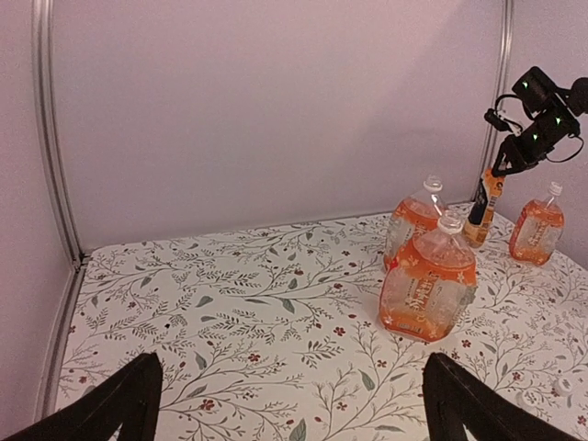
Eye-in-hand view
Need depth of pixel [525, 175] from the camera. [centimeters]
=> 78.8
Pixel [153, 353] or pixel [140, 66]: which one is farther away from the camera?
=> pixel [140, 66]
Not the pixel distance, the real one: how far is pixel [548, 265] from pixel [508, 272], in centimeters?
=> 16.1
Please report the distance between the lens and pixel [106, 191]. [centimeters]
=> 54.6
